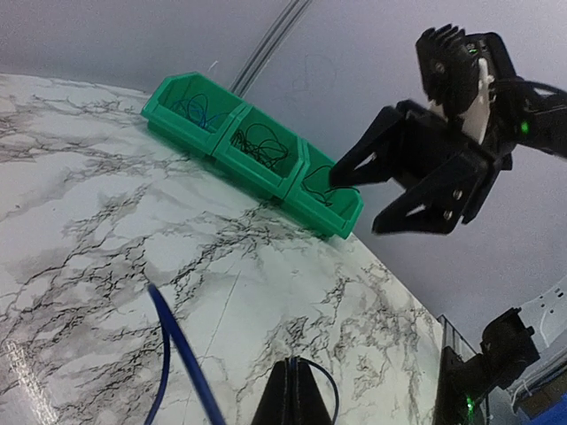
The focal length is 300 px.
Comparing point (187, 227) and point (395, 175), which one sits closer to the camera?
point (395, 175)

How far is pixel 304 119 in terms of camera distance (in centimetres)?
66.2

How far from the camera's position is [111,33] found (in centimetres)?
37.6

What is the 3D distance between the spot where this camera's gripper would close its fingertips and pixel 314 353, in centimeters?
19.7

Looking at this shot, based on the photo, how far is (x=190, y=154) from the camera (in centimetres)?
41.7

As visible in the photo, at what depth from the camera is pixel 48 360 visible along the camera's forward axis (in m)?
0.12

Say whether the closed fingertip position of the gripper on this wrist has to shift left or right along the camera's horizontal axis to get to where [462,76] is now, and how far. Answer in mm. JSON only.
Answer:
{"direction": "right", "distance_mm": 97}

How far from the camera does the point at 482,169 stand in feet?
0.55

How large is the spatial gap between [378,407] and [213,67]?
0.70 meters

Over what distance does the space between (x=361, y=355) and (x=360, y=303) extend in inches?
3.82

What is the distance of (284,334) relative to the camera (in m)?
0.27

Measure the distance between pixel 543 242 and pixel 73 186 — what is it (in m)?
0.75

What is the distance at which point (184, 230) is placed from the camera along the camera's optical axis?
29.4cm

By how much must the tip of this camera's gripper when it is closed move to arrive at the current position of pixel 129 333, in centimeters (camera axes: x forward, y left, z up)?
(8.4, 11.2, -2.7)

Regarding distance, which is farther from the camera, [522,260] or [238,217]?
[522,260]

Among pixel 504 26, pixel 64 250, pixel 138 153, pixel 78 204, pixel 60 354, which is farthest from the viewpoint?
pixel 504 26

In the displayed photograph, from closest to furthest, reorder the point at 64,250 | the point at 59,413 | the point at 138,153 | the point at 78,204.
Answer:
the point at 59,413
the point at 64,250
the point at 78,204
the point at 138,153

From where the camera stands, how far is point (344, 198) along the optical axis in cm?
52.5

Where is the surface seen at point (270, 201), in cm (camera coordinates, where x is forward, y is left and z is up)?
(46.2, 2.9, 2.6)

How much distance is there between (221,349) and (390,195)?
0.48 m

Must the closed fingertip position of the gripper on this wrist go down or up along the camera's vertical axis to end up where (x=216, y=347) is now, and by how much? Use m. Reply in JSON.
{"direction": "down", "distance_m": 0.047}

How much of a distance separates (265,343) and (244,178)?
0.26 m

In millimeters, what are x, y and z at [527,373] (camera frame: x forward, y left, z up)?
(471, -547, -355)

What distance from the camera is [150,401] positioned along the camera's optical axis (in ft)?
0.49

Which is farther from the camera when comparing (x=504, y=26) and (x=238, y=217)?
(x=504, y=26)

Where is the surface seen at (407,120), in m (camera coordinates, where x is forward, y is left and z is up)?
(0.208, -0.090, 0.074)

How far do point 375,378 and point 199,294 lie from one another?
0.21 metres
